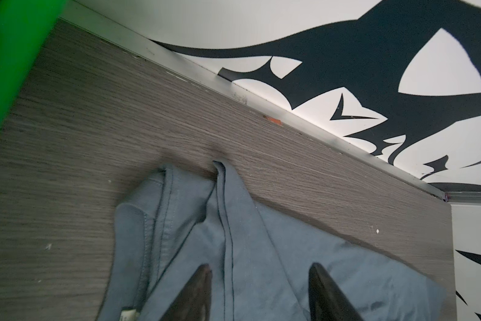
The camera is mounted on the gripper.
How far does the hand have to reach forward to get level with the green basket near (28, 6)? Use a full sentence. The forward offset of the green basket near (28, 6) from the gripper's fingertips along the tool axis is 0.041 m.
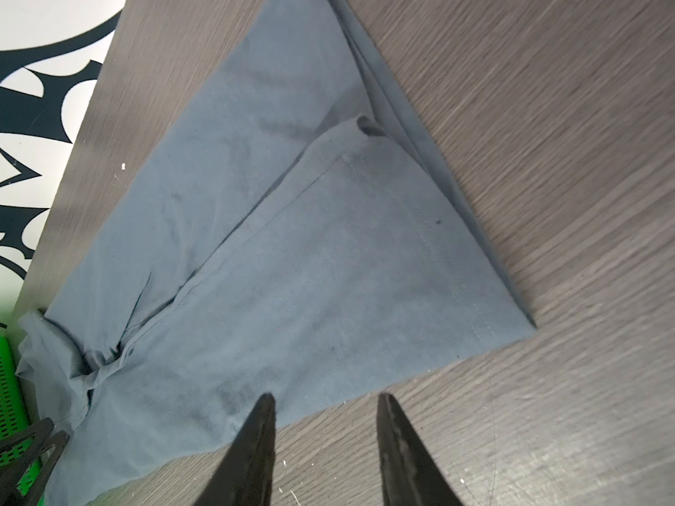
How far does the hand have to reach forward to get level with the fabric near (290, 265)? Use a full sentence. The forward offset of the fabric near (290, 265) from the gripper's fingertips along the tool axis is 0.117 m.
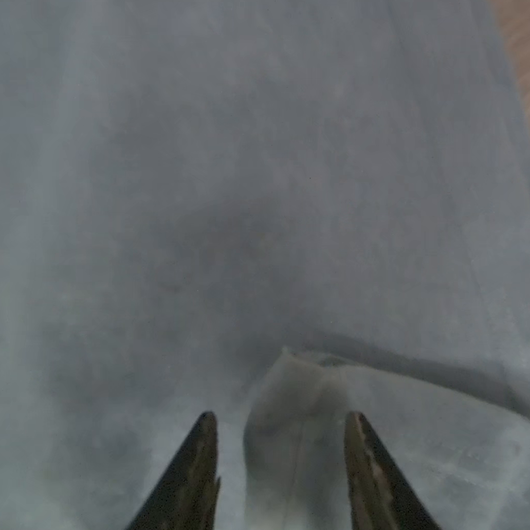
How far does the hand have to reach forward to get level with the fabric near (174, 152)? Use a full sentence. The forward offset of the fabric near (174, 152) from the gripper's fingertips along the tool axis is 0.050 m.
